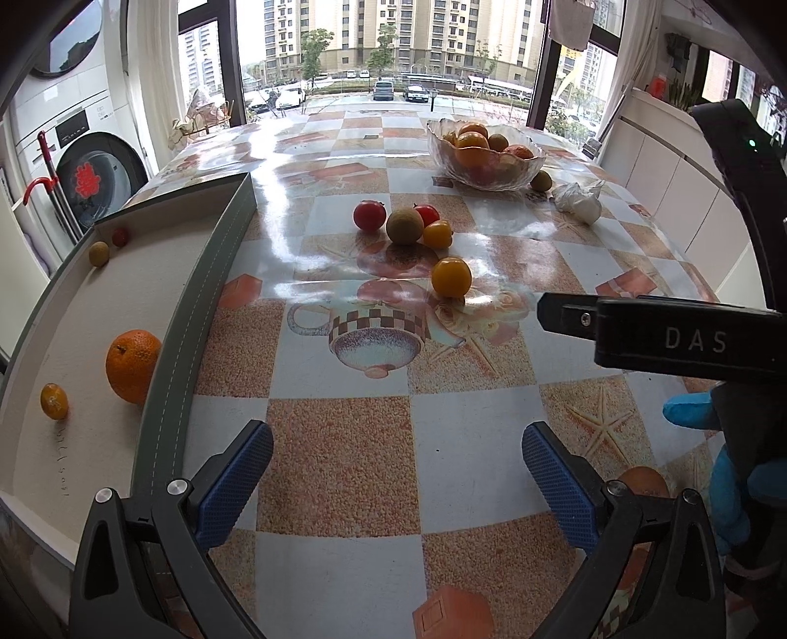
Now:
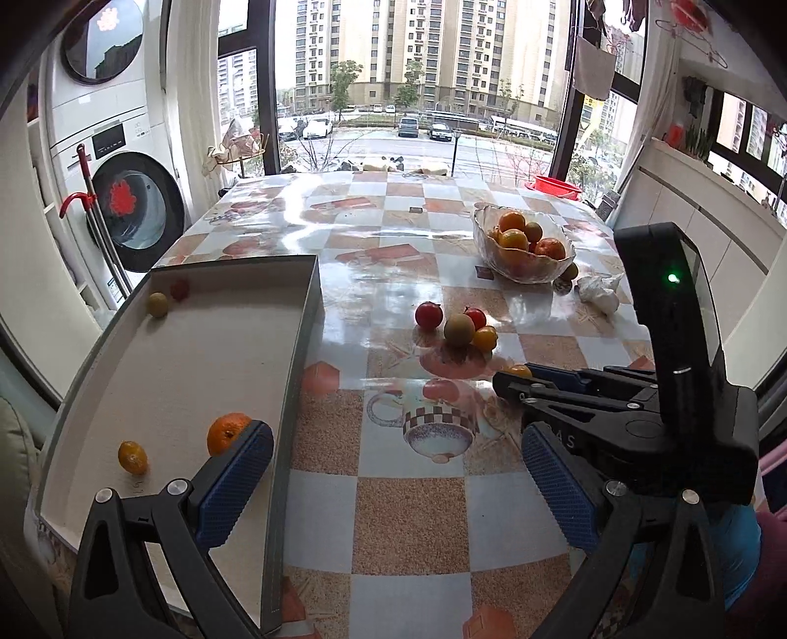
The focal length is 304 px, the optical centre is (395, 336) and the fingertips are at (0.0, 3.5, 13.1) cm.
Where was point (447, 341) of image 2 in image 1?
[392, 241]
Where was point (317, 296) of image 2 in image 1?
[251, 214]
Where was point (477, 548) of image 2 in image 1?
[431, 499]
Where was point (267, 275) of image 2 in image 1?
[202, 203]
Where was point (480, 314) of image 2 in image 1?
[431, 211]
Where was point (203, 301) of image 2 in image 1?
[142, 242]
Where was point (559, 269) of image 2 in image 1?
[528, 173]
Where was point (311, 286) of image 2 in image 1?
[236, 197]
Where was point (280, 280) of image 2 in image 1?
[215, 206]
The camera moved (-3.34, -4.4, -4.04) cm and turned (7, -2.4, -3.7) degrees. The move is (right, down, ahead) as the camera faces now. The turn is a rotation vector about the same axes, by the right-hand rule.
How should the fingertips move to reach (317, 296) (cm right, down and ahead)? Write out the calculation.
In image 1: (251, 214)
Lens distortion: too large to triangulate
Estimated depth ≈ 27.2 cm
Right of the camera ≈ -7.2 cm
Down from the camera ≈ -3.7 cm
From the fingertips = (right, down, depth) - fingertips = (-7.2, -3.7, 27.2) - (0.0, 3.5, 13.1) = (-7.2, -7.2, 14.1) cm
Would the fingertips close on that exact spot? no
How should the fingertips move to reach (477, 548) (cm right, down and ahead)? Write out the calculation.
In image 1: (431, 499)
Lens distortion: too large to triangulate
Estimated depth ≈ 13.9 cm
Right of the camera ≈ 4.7 cm
Down from the camera ≈ 12.2 cm
From the fingertips = (right, down, depth) - fingertips = (4.7, 12.2, 13.9) - (0.0, 3.5, 13.1) = (4.7, 8.7, 0.8) cm
Would the fingertips close on that exact spot? no
